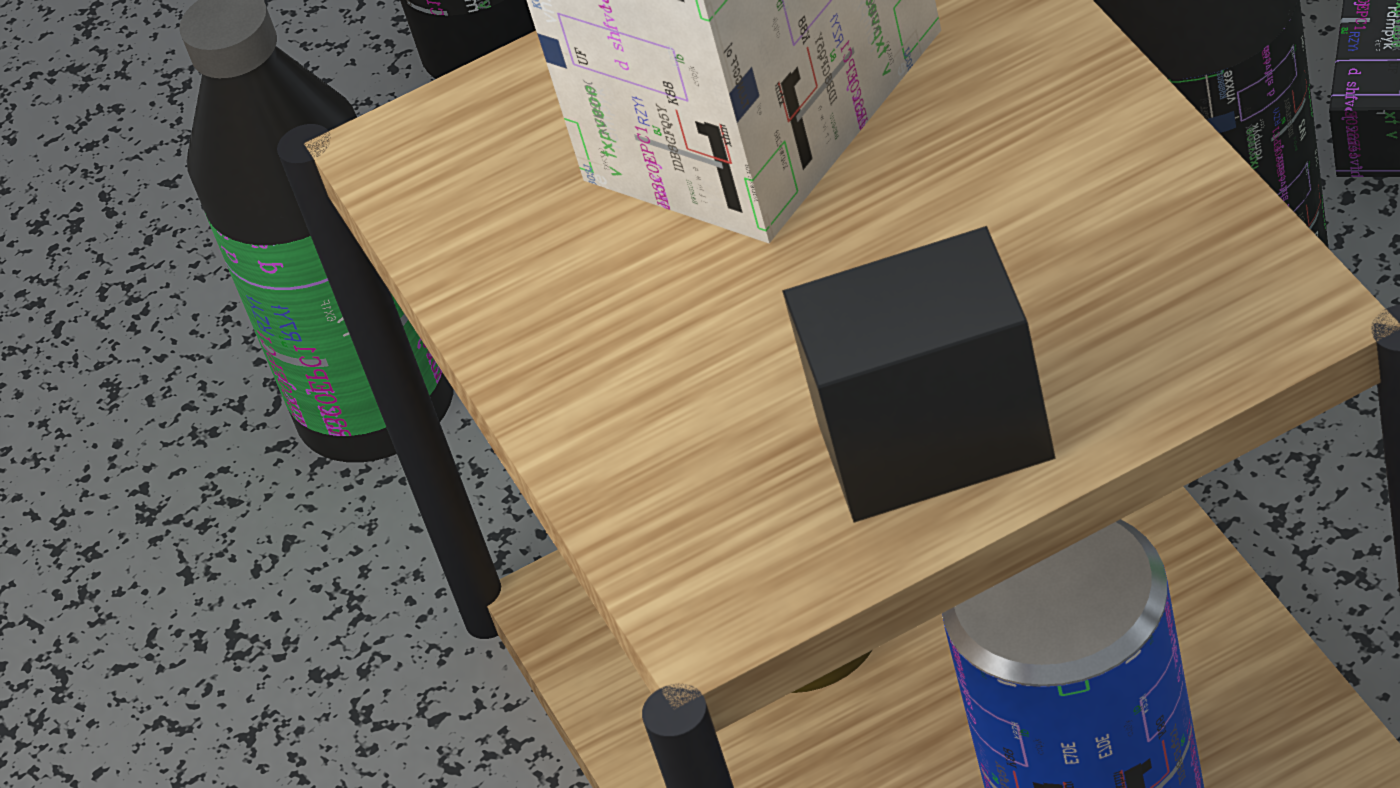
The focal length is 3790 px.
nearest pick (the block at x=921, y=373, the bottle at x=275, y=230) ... the block
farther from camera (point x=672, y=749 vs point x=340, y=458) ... point x=340, y=458
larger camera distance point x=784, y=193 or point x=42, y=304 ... point x=42, y=304
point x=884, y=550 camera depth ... 3.3 ft
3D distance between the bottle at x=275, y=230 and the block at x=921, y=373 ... 1.3 ft
